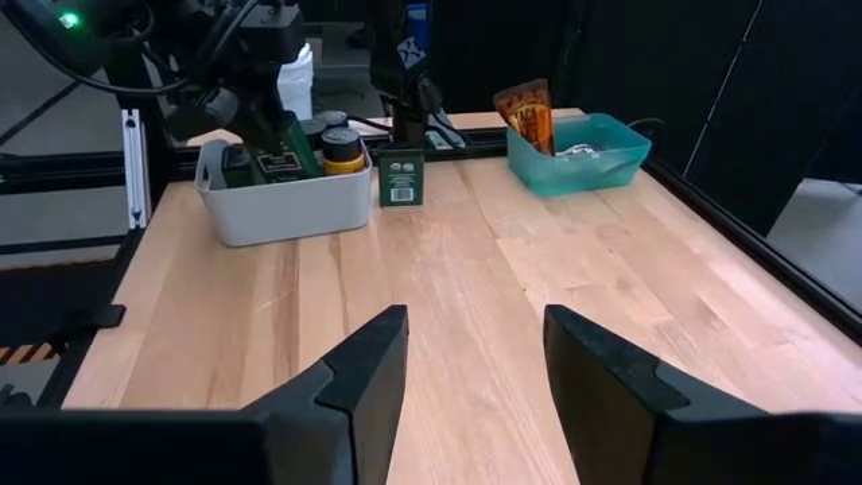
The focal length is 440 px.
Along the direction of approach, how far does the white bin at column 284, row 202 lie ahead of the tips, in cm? Roughly 38.4 centimetres
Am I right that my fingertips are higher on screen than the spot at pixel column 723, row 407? Yes
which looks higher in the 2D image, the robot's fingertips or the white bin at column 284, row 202 The white bin at column 284, row 202
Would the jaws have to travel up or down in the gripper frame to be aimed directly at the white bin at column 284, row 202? Down
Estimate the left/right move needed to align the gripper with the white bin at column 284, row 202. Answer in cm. 18.2 centimetres left
